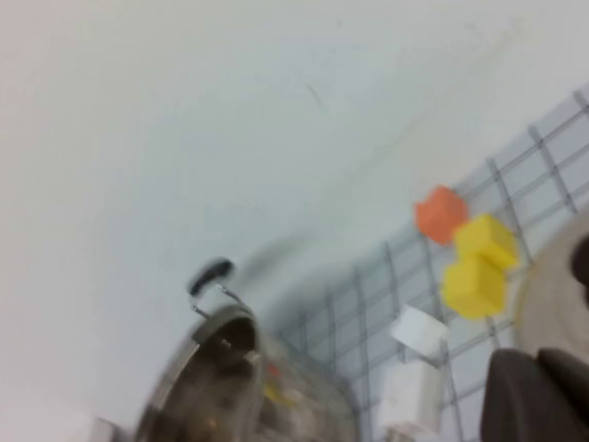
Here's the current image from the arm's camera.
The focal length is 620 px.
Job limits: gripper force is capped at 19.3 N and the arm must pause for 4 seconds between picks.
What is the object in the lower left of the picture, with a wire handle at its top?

It is a shiny metal container, like a pot or bucket, with a dark grip on its handle.

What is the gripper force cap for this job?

19.3 N

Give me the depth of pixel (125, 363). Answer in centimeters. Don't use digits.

eighty-eight centimetres

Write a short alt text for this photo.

Tilted robot camera view of a metal container and colourful blocks beside a wire grid.

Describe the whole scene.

A tilted, slightly blurry view shows a pale, smooth surface beside a white wire grid. Near the grid are a few small orange, yellow and white blocks, with a metal container at the lower left. A round beige object and dark gripper parts appear at the right side.

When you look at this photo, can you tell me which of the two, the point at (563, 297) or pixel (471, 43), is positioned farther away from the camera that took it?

pixel (471, 43)

